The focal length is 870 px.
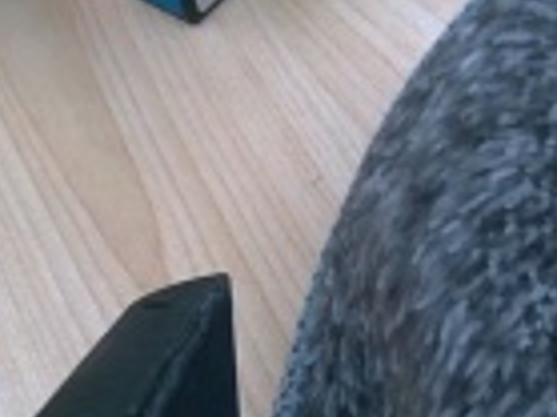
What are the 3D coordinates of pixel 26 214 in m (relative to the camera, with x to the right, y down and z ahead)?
(-0.050, 0.002, 0.187)

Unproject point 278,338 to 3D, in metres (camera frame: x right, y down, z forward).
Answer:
(0.001, 0.025, 0.164)

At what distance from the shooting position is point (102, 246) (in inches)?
7.11

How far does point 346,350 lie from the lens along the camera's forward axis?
4.82 inches

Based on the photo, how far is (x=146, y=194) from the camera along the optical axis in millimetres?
187

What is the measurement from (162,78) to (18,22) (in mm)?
40

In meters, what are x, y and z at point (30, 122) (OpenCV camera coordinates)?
(-0.052, -0.018, 0.201)

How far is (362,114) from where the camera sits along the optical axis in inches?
7.53

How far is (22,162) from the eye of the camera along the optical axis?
0.640 feet

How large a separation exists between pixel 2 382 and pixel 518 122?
106 millimetres

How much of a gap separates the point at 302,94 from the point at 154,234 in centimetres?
4.5

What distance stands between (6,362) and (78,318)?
0.01 meters

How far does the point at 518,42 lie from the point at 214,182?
0.258ft

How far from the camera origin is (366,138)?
0.19 m

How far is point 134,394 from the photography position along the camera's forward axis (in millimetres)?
74

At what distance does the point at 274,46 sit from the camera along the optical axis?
205mm

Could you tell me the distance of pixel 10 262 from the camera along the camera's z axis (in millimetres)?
181
